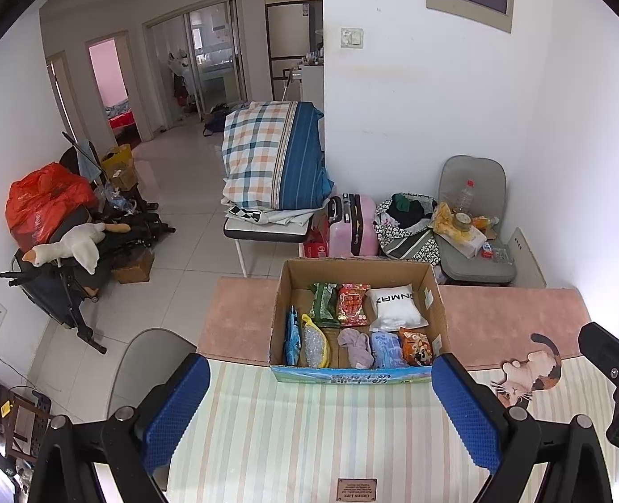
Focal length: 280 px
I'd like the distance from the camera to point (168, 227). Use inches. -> 76.2 in
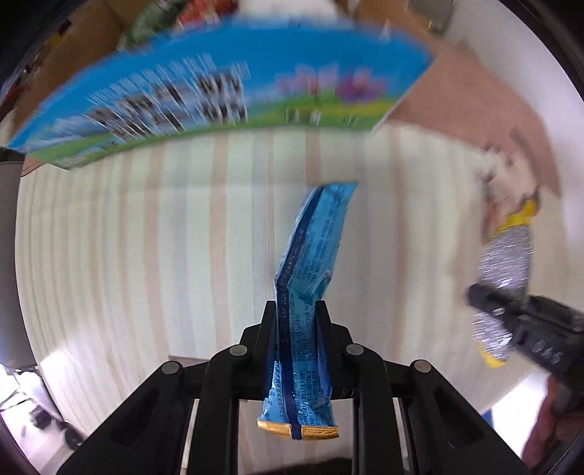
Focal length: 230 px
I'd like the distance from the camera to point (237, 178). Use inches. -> 6.5 in
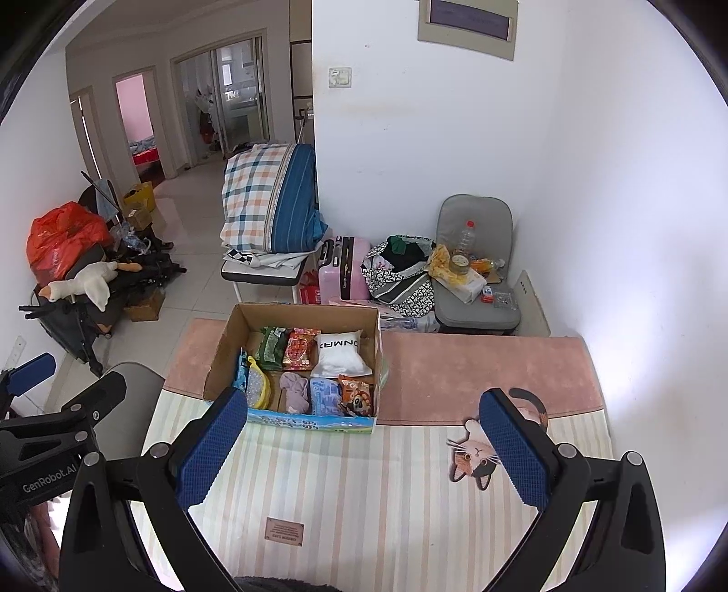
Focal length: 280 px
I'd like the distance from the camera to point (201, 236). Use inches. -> 86.7 in
